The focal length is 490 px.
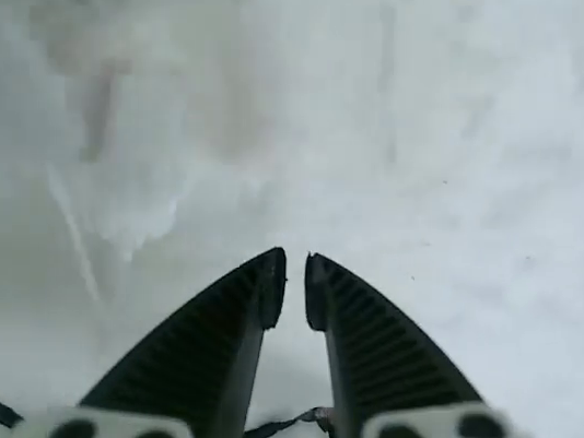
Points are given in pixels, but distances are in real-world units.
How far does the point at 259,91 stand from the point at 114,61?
0.036 m

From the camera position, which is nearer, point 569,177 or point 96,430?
point 96,430

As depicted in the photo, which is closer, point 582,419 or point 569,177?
point 569,177

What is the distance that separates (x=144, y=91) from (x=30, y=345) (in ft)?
0.461

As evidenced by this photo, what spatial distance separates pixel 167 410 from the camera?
0.083 meters

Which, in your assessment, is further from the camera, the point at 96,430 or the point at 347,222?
the point at 347,222

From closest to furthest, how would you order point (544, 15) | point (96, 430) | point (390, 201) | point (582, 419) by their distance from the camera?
point (96, 430)
point (544, 15)
point (390, 201)
point (582, 419)

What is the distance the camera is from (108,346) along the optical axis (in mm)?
213

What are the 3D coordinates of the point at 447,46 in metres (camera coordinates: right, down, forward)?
(0.037, -0.041, 0.114)

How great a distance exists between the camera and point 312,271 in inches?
5.10

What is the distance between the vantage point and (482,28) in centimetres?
11.1

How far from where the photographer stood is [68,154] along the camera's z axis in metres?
0.146

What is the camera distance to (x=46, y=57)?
0.412ft

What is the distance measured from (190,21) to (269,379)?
0.523ft

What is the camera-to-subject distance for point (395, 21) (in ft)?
0.366

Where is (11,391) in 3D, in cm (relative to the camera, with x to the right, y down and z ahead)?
(-13.3, 8.2, 24.3)

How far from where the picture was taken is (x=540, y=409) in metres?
0.224

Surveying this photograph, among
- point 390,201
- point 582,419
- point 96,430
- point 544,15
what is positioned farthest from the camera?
point 582,419

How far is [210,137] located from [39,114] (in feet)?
0.149

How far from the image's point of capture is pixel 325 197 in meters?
0.149

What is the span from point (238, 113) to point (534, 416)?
20.3 centimetres

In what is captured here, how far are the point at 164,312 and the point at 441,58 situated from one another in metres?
0.137

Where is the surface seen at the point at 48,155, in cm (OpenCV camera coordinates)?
(-7.0, -1.8, 14.6)
